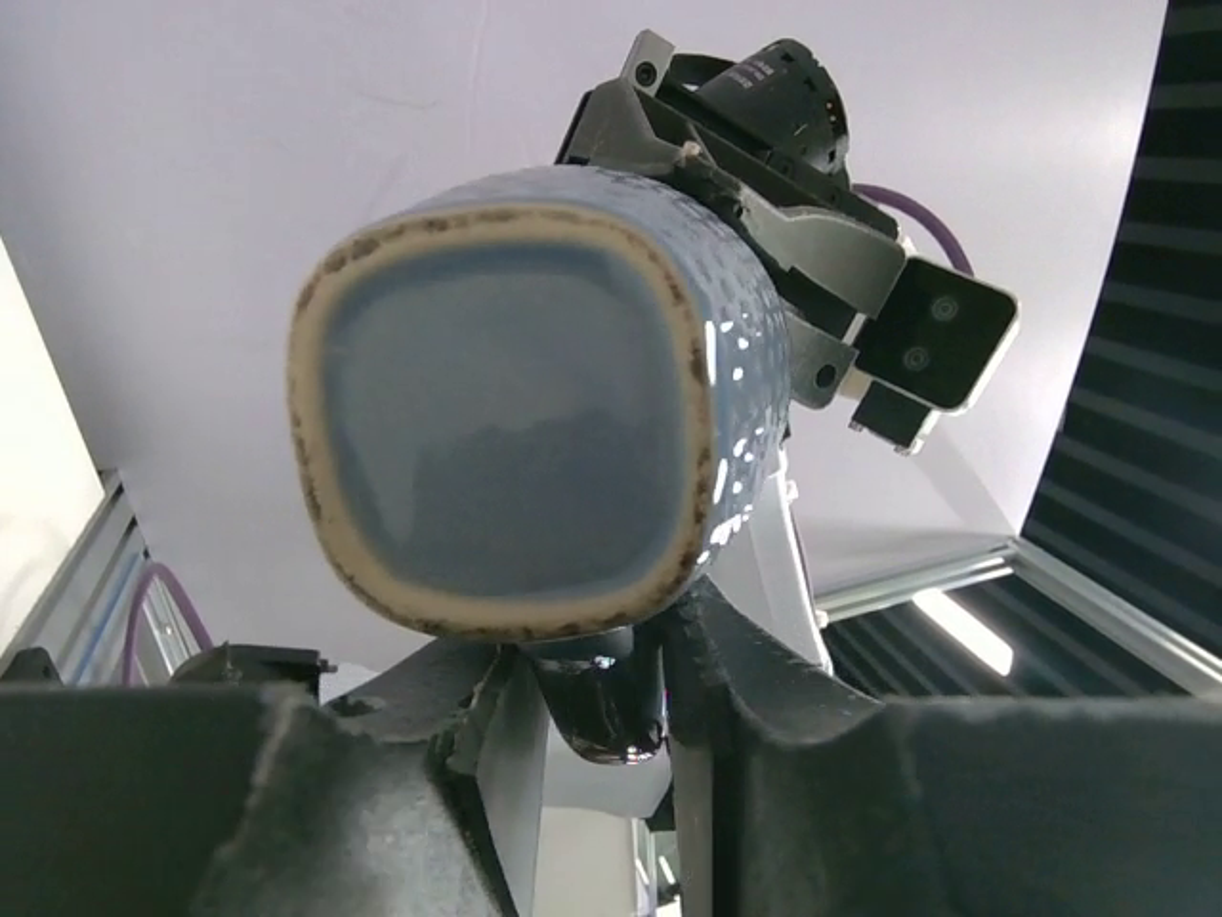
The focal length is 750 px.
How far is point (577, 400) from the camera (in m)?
0.07
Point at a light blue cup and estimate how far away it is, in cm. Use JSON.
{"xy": [541, 362], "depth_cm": 6.8}
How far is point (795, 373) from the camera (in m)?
0.22
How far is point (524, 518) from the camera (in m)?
0.07
